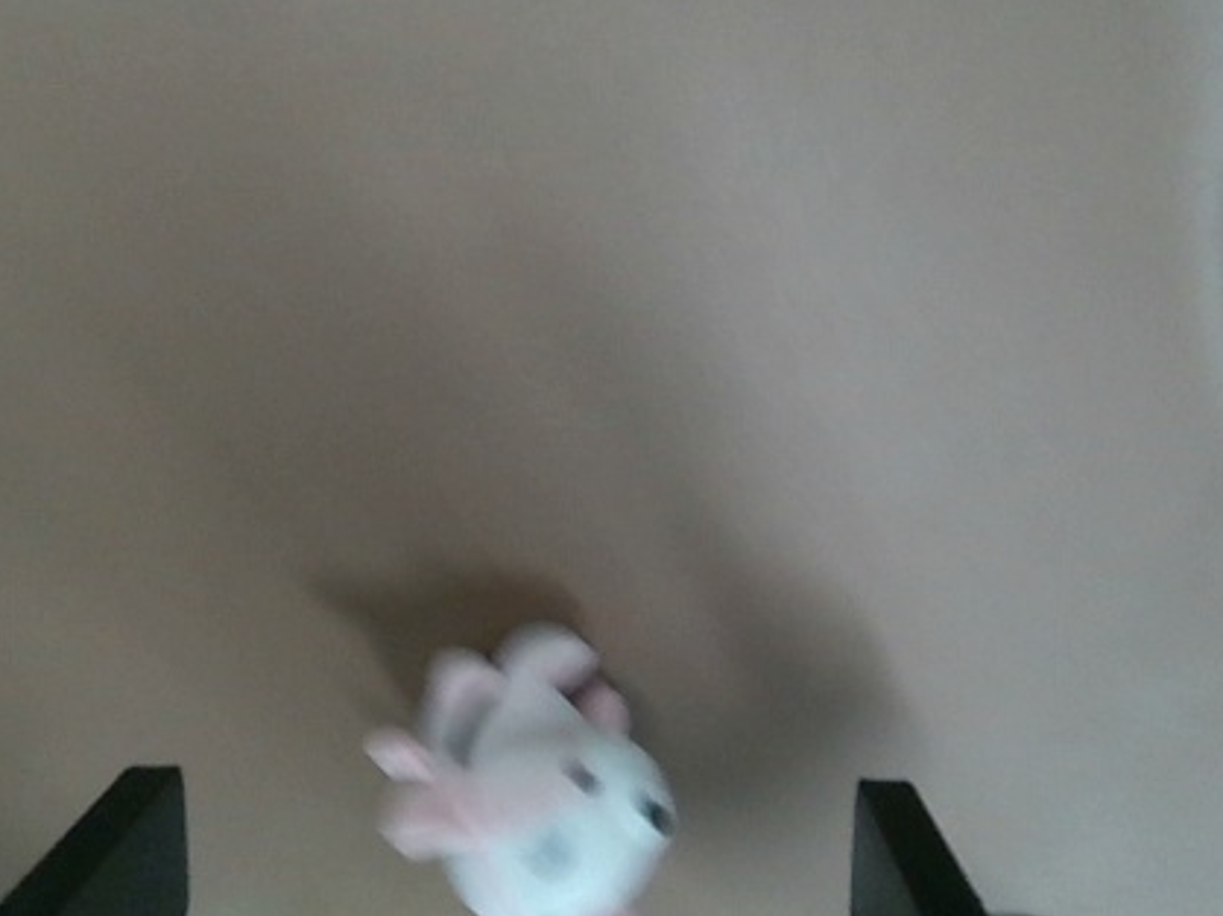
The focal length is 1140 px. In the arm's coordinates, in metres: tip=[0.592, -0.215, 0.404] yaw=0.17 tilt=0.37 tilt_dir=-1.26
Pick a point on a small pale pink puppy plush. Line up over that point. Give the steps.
Small pale pink puppy plush: at (528, 788)
Going straight down, the gripper lands at: (514, 173)
Error right in the image ≈ -0.007 m
Error up in the image ≈ -0.265 m
Image right, in the arm's axes = (cos(yaw), sin(yaw)) = (cos(0.17), sin(0.17)) = (0.986, 0.169)
Image up, in the arm's axes = (-sin(yaw), cos(yaw)) = (-0.169, 0.986)
Move = error right × image right + error up × image up = -0.007 × (0.986, 0.169) + (-0.265) × (-0.169, 0.986) = (0.038, -0.262) m
Goal = tip + move = (0.592, -0.215) + (0.038, -0.262) = (0.630, -0.477) m
Length of the move = √(0.038² + (-0.262)²) = 0.265 m
Already lined up (within 0.02 m)? 0.265 ≥ 0.02, so no
